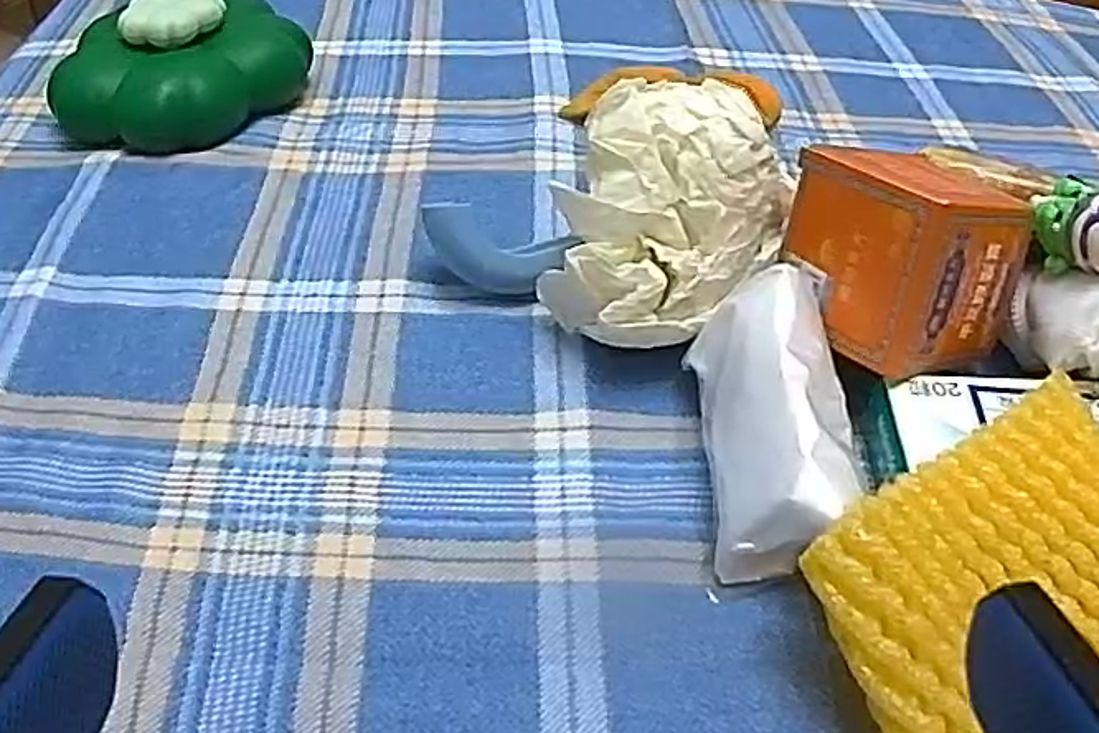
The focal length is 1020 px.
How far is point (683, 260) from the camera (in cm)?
23.8
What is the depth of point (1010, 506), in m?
0.178
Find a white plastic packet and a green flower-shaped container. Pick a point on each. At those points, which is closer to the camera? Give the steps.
White plastic packet: at (776, 421), depth ≈ 20.6 cm
Green flower-shaped container: at (116, 93), depth ≈ 31.5 cm
Comparison: 20.6 < 31.5
Answer: white plastic packet
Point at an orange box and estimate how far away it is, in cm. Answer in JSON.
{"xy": [913, 241], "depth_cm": 21.9}
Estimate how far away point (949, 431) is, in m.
0.217
